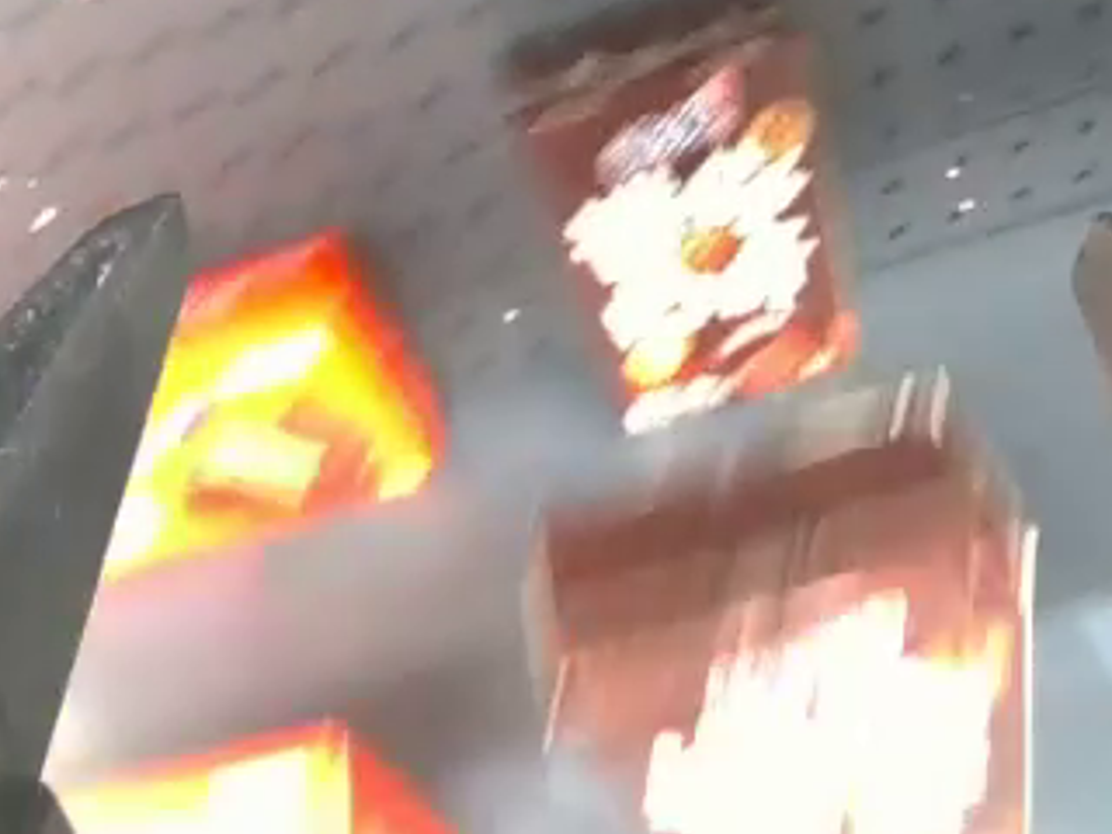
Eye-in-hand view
width of the brown box at [668, 119] = 3.5 inches.
